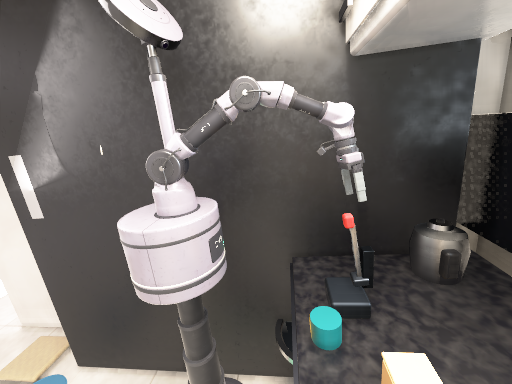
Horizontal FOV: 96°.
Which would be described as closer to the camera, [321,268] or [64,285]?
[321,268]

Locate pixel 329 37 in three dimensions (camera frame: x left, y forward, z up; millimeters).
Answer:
(-308, 966, 647)

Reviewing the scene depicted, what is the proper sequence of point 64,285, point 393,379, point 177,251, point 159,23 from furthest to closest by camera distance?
point 64,285
point 159,23
point 177,251
point 393,379

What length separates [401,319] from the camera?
32.02 inches

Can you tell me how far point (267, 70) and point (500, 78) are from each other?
49.54 inches

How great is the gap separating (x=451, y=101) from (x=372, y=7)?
59.5cm

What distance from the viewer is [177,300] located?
2.416 ft

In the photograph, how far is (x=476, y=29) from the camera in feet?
2.629

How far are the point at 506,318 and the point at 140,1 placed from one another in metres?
1.602

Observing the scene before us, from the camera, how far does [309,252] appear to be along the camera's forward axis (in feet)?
4.102

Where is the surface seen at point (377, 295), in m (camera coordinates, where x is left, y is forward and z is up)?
(-0.492, 0.933, -0.419)

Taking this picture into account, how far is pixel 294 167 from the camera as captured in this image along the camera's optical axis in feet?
3.720

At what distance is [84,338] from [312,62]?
228.1 centimetres

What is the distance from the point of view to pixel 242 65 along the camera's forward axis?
1.037 meters

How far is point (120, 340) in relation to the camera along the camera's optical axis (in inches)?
63.57

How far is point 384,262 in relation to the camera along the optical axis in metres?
1.137

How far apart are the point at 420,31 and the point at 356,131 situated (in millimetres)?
396

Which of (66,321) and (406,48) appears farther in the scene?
(66,321)

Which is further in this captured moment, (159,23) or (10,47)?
(10,47)

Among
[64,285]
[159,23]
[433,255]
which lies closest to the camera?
[159,23]

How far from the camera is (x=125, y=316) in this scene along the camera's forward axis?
1.546 meters

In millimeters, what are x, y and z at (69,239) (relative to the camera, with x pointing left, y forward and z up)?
(1153, 1426, -294)

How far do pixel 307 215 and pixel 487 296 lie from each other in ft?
2.430
